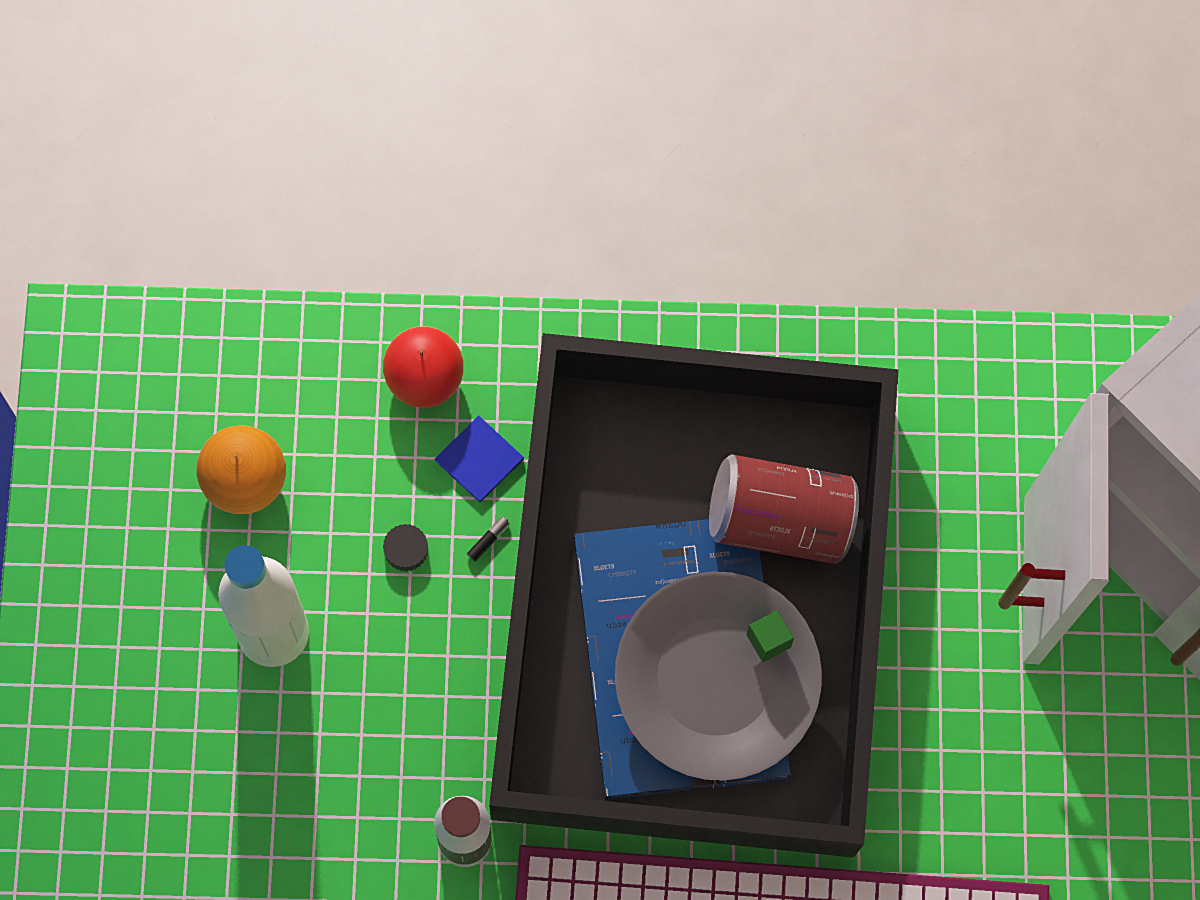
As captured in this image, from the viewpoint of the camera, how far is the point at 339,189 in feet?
10.350

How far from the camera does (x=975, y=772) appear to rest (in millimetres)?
2251

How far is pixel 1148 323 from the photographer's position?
2.367 metres

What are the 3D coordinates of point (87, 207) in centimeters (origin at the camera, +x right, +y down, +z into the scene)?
(-59.4, -28.1, 314.2)

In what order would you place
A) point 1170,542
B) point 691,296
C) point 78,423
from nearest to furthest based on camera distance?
1. point 1170,542
2. point 78,423
3. point 691,296

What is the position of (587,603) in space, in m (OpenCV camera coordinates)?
(-0.010, 0.128, 2.260)

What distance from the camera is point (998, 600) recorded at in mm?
2198

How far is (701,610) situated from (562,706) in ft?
0.466

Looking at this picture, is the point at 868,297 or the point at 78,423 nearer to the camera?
the point at 78,423

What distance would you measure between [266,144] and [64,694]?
3.524 ft

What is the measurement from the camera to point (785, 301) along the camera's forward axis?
123.09 inches

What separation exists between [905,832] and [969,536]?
26.0 cm

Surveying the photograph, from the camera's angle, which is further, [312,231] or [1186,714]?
[312,231]

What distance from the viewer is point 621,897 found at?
219.9 cm

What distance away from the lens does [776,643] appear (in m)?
2.199

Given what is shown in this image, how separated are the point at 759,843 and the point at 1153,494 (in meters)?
0.424

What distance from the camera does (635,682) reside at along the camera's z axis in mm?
2216
